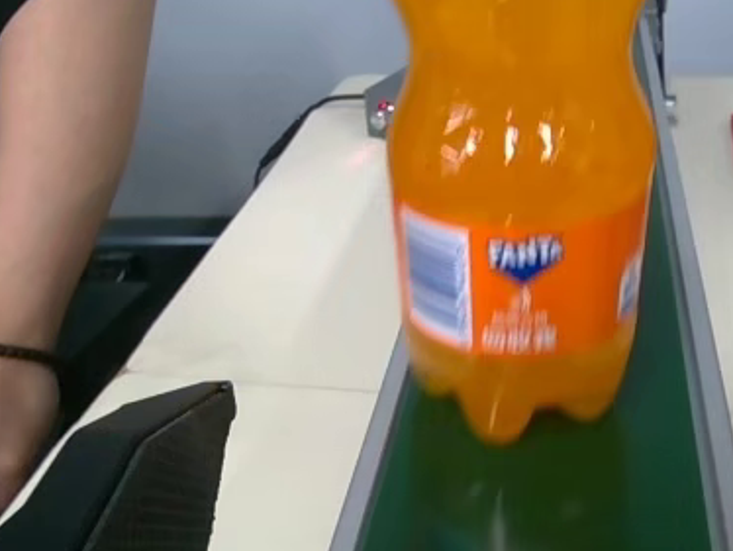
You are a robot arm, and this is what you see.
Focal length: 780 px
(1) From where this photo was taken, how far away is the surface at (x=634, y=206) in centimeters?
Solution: 16.7 cm
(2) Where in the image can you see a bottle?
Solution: (x=522, y=163)
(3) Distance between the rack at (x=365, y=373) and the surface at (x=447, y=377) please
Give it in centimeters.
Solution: Rack not visible
